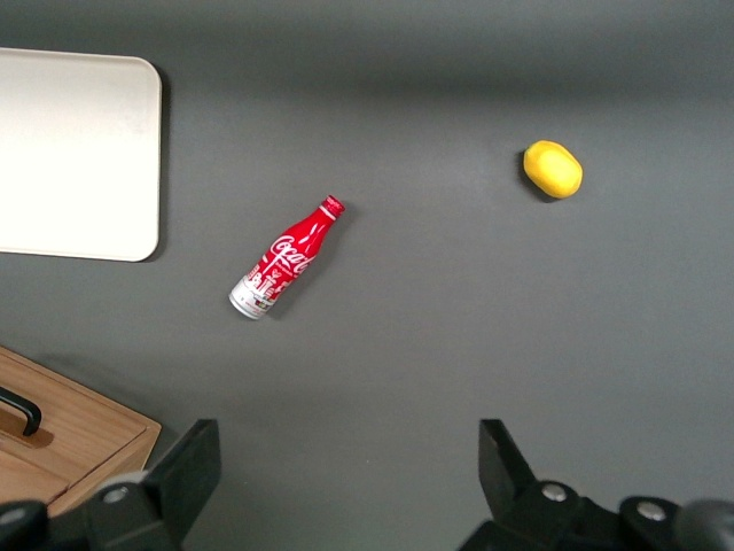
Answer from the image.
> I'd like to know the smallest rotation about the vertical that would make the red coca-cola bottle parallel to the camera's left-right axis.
47°
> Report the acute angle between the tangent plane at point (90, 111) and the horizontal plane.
0°
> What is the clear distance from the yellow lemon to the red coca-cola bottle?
0.237 m
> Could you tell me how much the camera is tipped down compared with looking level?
84°
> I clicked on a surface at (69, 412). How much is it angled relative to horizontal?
88°
